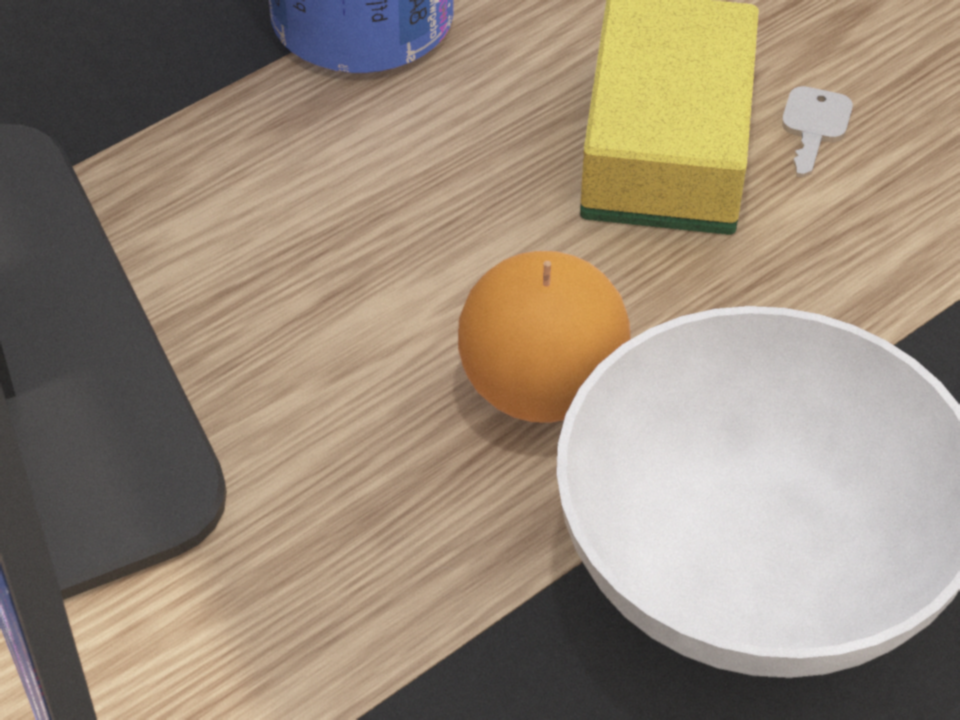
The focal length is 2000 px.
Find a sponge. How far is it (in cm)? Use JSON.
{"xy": [670, 115], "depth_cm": 75.3}
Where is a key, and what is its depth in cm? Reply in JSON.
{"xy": [815, 122], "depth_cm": 80.1}
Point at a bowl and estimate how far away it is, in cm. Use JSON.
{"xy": [766, 490], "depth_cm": 68.5}
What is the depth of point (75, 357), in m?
0.713
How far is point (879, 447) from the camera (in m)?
0.679
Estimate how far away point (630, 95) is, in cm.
75.9
